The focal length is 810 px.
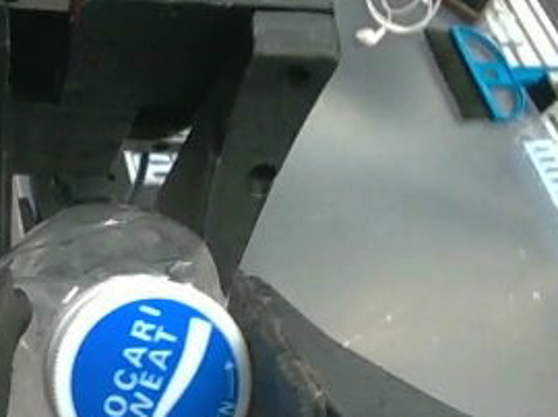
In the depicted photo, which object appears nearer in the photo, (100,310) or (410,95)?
(100,310)

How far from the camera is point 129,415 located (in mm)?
116

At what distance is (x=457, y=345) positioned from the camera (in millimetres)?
620

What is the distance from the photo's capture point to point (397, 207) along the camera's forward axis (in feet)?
2.191

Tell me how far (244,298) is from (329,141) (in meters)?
0.553

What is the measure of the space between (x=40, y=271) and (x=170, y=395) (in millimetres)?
64

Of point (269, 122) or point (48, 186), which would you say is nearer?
point (269, 122)

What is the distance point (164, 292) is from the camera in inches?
4.56

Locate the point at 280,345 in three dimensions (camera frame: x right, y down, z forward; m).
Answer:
(0.000, 0.017, 0.106)

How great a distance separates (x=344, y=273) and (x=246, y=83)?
1.417 feet

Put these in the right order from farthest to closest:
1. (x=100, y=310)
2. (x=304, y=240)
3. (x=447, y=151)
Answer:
(x=447, y=151)
(x=304, y=240)
(x=100, y=310)

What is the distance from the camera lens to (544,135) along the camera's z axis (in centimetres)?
79.4

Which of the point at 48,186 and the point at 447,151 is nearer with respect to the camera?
the point at 48,186

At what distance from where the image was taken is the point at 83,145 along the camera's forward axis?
0.232 m

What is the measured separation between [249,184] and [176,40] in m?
0.043

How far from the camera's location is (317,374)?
95 mm

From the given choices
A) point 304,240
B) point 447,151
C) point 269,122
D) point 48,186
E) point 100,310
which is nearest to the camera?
point 100,310

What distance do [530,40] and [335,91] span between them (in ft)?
0.866

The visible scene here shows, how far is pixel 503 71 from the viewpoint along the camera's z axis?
80.4 cm

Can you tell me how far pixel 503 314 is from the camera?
2.151 ft

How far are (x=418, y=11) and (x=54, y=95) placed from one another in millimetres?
650

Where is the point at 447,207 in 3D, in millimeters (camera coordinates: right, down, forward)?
(133, -1, 691)

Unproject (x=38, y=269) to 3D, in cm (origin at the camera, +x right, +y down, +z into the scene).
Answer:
(-5.1, 1.3, 16.9)
